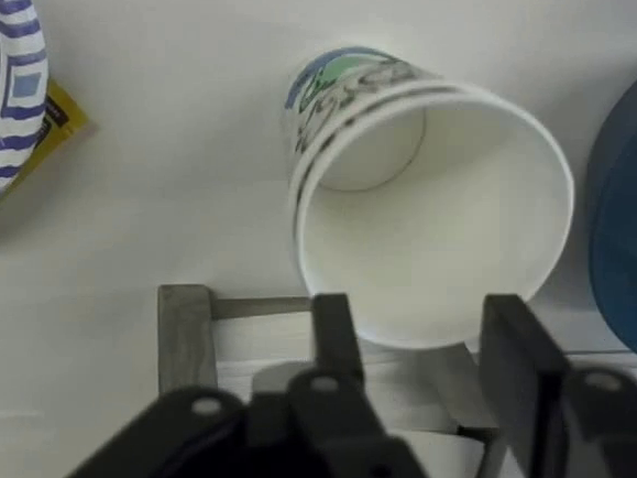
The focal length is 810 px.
Q: the depth at the yellow packet near (x=61, y=111)? Give it in mm. Tell me briefly.
A: About 335 millimeters.
Q: How far does the camera sit from the surface at (x=253, y=94)? Give it in mm. Tell me briefly.
A: It's 353 millimeters away.
Q: Compute the norm of the vector from the yellow packet near (x=61, y=111) to the surface at (x=330, y=126). Give it in mm. Tell me briefly.
A: Roughly 140 millimeters.
Q: Tell me the distance between the camera and the surface at (x=127, y=49). Give it in mm. Tell me briefly.
A: I'd estimate 334 millimeters.
Q: Does the surface at (x=350, y=41) appear closer to the camera than the surface at (x=155, y=351) in this picture?
A: yes
Q: Give an estimate of the distance between the surface at (x=127, y=49) and the surface at (x=290, y=20). Give it in mm. Tell me briefly.
A: Around 70 millimeters.
